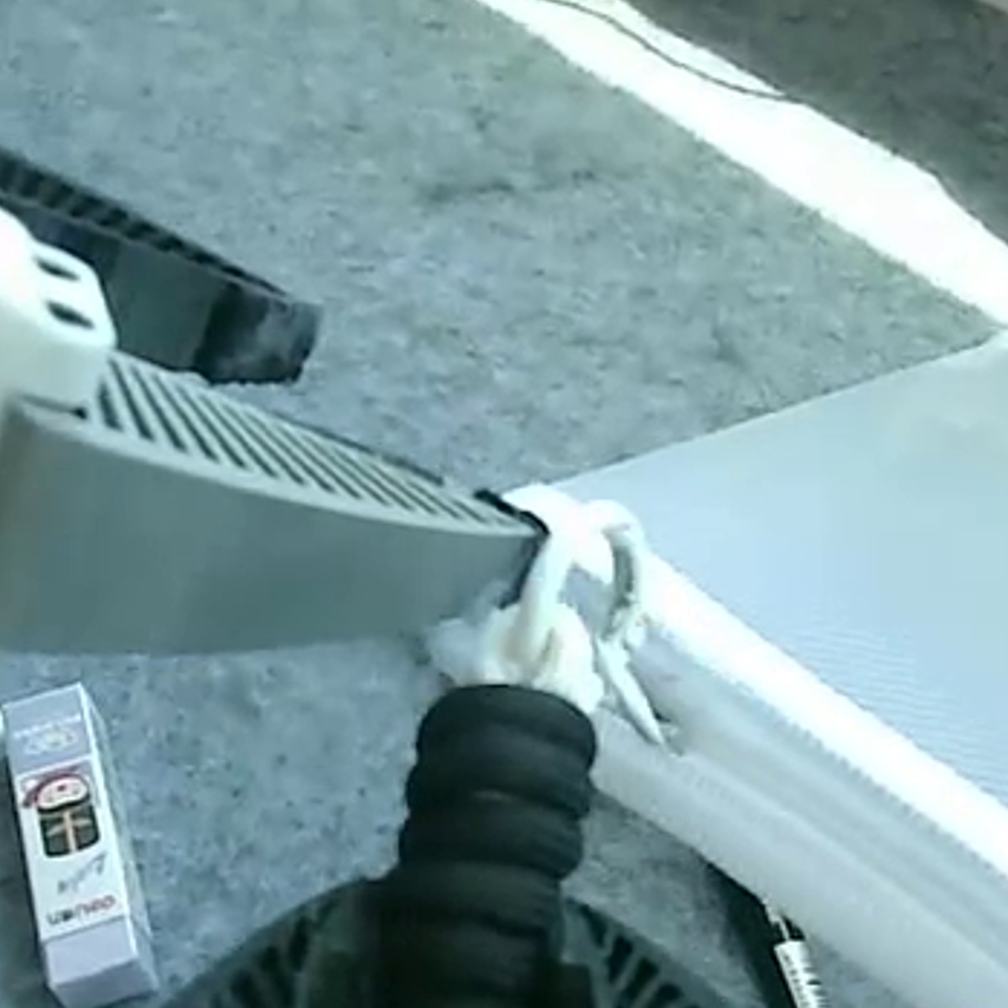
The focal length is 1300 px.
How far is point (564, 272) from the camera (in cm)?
36.5
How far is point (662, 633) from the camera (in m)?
0.17
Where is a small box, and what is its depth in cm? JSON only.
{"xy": [70, 815], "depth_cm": 23.5}
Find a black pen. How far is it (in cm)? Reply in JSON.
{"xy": [775, 948], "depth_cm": 24.2}
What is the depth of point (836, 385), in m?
0.34
